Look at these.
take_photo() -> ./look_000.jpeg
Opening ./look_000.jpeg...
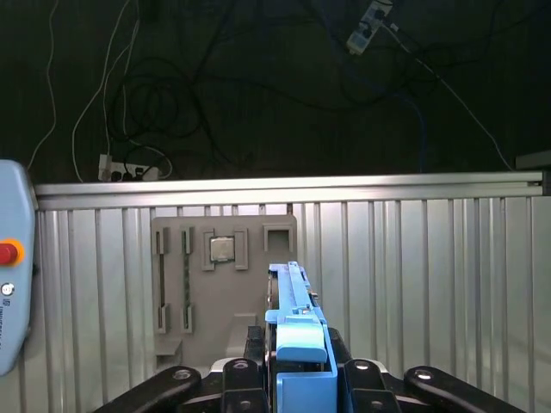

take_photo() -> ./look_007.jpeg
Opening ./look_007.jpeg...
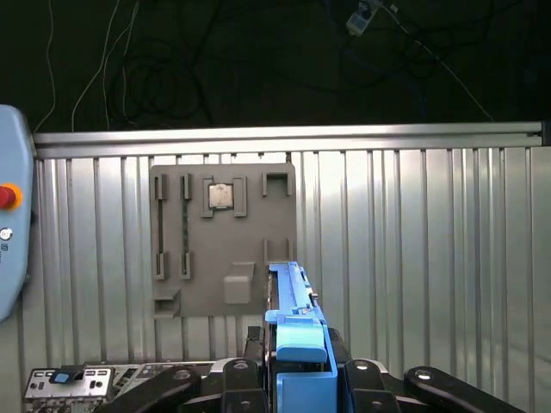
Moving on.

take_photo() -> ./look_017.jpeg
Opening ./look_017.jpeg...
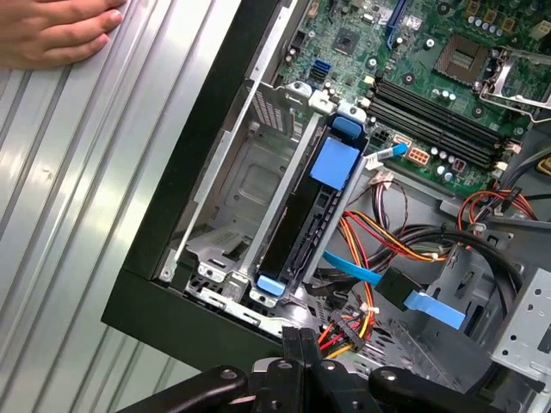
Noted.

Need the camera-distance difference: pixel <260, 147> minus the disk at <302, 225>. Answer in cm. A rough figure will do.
About 15 cm.
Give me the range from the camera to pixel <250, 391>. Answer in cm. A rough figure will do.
About 10 cm.
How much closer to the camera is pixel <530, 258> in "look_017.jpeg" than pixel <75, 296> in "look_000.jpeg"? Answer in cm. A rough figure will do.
24 cm.
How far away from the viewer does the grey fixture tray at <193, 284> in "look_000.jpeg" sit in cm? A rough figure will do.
About 49 cm.
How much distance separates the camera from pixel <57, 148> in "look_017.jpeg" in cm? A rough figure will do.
About 38 cm.
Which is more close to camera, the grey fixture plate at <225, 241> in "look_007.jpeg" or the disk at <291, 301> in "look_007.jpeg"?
The disk.
